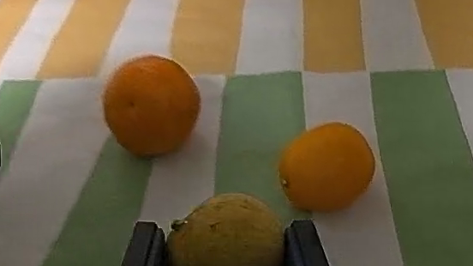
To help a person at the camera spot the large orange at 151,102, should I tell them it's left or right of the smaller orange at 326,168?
Left

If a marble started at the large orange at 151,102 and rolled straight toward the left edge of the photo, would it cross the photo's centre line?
No

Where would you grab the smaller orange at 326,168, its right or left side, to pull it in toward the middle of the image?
Left

